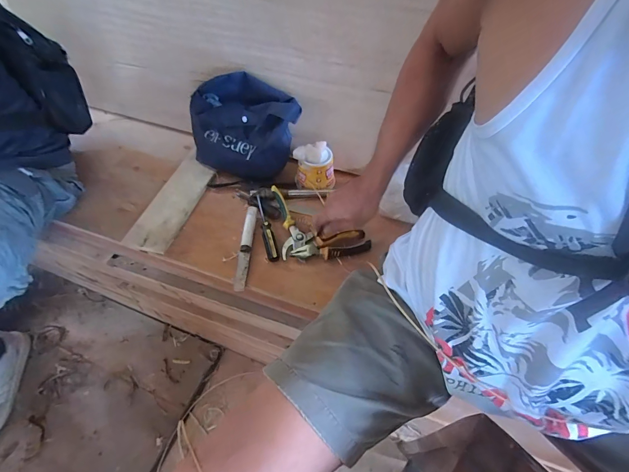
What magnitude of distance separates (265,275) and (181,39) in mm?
580

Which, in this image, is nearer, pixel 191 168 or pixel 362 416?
pixel 362 416

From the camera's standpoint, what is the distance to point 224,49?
71.5 centimetres

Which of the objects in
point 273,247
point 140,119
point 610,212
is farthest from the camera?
point 140,119

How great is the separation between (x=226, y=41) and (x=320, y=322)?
632mm

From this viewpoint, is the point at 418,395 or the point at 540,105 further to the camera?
the point at 418,395

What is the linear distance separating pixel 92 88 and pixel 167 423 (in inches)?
34.20

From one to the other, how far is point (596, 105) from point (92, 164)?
3.085 feet

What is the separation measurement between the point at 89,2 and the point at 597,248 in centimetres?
104.9

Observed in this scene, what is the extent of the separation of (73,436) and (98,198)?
0.52 m

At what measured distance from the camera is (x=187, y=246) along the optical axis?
652mm

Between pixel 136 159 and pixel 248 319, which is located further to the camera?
pixel 136 159

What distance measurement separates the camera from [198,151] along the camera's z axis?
77.2 cm

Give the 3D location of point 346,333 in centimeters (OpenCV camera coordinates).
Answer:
(4.0, 12.1, 40.1)

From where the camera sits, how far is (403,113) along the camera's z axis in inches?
16.99

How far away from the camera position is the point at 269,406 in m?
0.34

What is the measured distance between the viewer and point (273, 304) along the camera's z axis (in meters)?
0.62

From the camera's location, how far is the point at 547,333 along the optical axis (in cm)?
25.1

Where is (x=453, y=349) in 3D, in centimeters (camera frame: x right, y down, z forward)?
(15.4, 12.6, 35.9)

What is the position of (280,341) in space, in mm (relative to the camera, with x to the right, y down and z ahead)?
(-68, 215, 663)

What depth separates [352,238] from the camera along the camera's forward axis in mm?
656

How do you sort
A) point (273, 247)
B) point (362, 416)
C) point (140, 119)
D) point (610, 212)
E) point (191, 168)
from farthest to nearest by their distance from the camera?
point (140, 119), point (191, 168), point (273, 247), point (362, 416), point (610, 212)

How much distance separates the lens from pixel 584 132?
15.5cm
